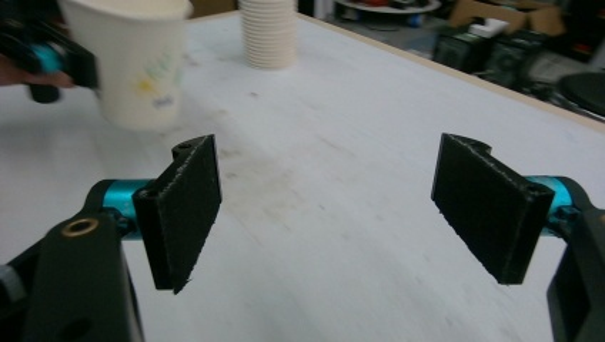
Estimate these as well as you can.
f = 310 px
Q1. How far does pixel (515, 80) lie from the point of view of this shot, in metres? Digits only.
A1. 1.469

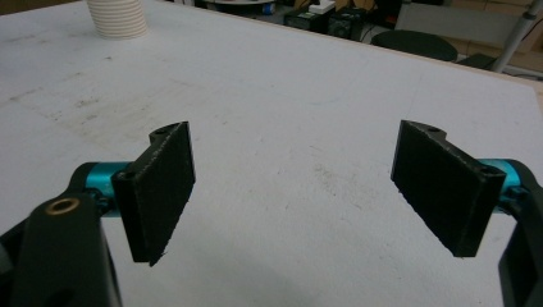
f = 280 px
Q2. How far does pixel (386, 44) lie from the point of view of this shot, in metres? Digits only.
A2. 1.045

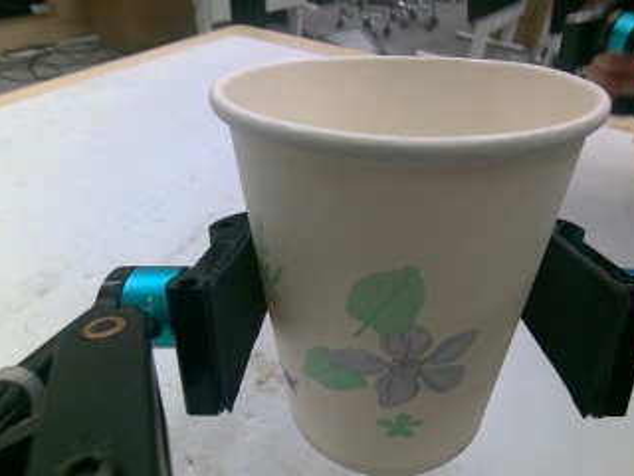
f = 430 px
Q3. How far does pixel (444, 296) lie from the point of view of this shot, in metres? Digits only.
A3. 0.069

